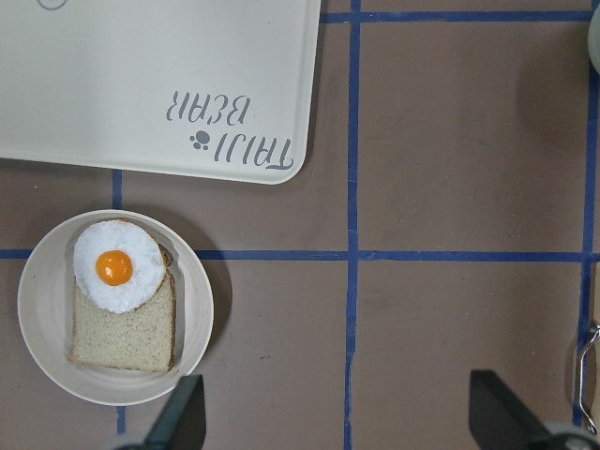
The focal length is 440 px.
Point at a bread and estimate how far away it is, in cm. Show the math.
Position in the image: (134, 339)
Endpoints: (73, 317), (174, 321)
Size in pixels = sqrt((174 - 73)**2 + (321 - 317)**2) = 101 px
Actual size ~ 10.5 cm
Depth = focal length * actual size / size in pixels = 440 * 10.5 / 101 = 45.7 cm
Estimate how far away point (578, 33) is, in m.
0.425
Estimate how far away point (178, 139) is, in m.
0.445
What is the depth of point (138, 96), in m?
0.443
